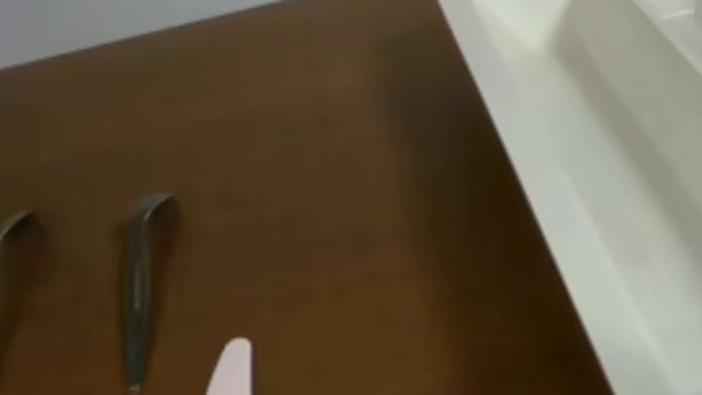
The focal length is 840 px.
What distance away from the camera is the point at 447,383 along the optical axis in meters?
0.311

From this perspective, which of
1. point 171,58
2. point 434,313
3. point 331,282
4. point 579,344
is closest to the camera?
point 579,344

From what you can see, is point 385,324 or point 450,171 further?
point 450,171

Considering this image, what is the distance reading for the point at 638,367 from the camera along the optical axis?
9.54 inches

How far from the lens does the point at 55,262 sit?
41.4cm

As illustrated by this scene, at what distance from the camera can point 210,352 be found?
1.138 feet

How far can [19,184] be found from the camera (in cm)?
47.8

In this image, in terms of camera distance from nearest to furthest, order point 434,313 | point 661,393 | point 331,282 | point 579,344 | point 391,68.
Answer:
point 661,393 → point 579,344 → point 434,313 → point 331,282 → point 391,68

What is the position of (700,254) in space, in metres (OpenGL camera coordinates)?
(0.140, -0.022, -0.334)

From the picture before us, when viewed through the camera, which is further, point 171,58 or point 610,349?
point 171,58

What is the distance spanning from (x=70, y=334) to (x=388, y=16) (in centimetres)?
29.3

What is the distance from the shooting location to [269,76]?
0.519m

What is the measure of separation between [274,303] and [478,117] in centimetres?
15.3

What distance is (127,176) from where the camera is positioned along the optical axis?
1.518ft

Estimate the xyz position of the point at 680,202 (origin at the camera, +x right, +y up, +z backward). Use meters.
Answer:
(0.141, -0.002, -0.357)

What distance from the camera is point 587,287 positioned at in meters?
0.267

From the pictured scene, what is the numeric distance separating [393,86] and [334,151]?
66mm

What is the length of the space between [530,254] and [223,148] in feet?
0.624

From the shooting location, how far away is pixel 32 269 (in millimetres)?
414

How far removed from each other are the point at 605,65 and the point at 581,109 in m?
0.031

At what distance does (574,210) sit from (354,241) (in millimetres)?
116

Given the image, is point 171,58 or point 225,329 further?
point 171,58

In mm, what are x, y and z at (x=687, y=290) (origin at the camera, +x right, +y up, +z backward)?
(129, -35, -323)
